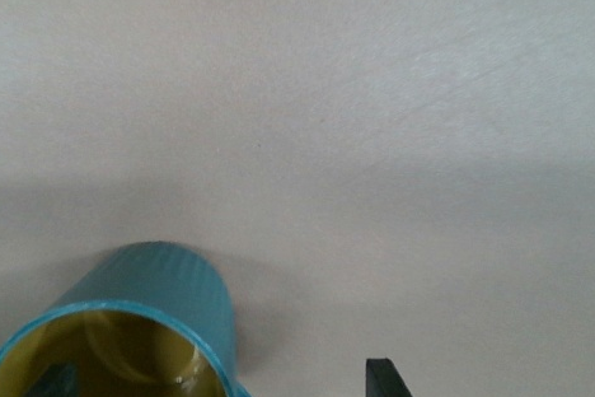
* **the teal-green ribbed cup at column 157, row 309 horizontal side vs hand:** Left.
